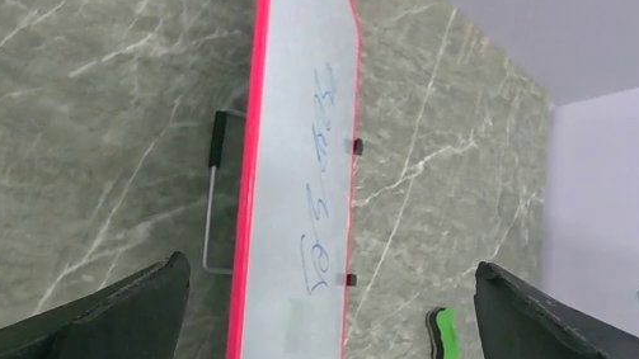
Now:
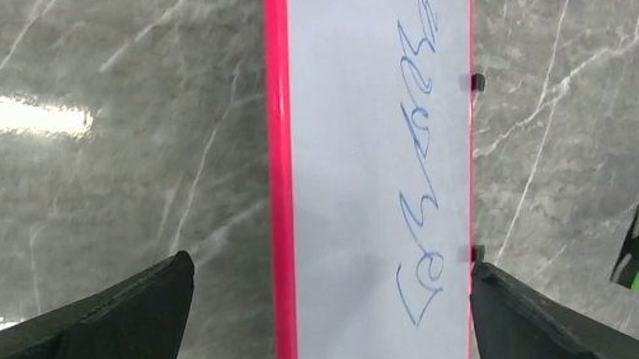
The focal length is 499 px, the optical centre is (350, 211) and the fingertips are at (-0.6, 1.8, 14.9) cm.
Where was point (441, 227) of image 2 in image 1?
[328, 235]
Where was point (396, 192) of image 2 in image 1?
[305, 180]
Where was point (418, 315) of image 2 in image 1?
[311, 286]
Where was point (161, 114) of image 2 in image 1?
[112, 120]
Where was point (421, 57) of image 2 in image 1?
[325, 103]
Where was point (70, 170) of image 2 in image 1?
[27, 148]
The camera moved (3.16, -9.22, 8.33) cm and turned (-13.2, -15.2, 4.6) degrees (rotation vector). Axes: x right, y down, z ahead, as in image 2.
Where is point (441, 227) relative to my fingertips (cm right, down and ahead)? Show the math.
Same point in image 1: (328, 235)
Lens distortion: small
Without the rotation = (328, 235) rotated by (13.2, 15.2, -4.6) degrees = (461, 114)
Shift in y = 114 - 227 = -113 px
Pixels from centre = 114 - 211 = -97 px
Depth = (focal length * move down - pixels from centre * move ahead) / shift = (499 * (-9.22) - (-97) * 8.33) / (-113) = (-4600.78 - (-808.01)) / (-113) = -3792.77 / (-113) = 33.6 cm
Right of the camera = (x - centre x) * depth / focal length = (441 - 350) * 33.6 / 499 = 6.1 cm
Down from the camera = (y - centre y) * depth / focal length = (227 - 211) * 33.6 / 499 = 1.1 cm
Offset = (right, down, depth) - fingertips = (6.1, 1.1, 33.6) - (-0.6, 1.8, 14.9) = (6.7, -0.7, 18.7) cm
Between the fingers? no
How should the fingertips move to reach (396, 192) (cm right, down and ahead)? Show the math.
Same point in image 1: (305, 180)
Lens distortion: small
Without the rotation = (305, 180) rotated by (13.2, 15.2, -4.6) degrees = (432, 58)
Shift in y = 58 - 192 = -134 px
Pixels from centre = 58 - 211 = -153 px
Depth = (focal length * move down - pixels from centre * move ahead) / shift = (499 * (-9.22) - (-153) * 8.33) / (-134) = (-4600.78 - (-1274.49)) / (-134) = -3326.29 / (-134) = 24.8 cm
Right of the camera = (x - centre x) * depth / focal length = (396 - 350) * 24.8 / 499 = 2.3 cm
Down from the camera = (y - centre y) * depth / focal length = (192 - 211) * 24.8 / 499 = -0.9 cm
Offset = (right, down, depth) - fingertips = (2.3, -0.9, 24.8) - (-0.6, 1.8, 14.9) = (2.9, -2.7, 9.9) cm
Between the fingers? no
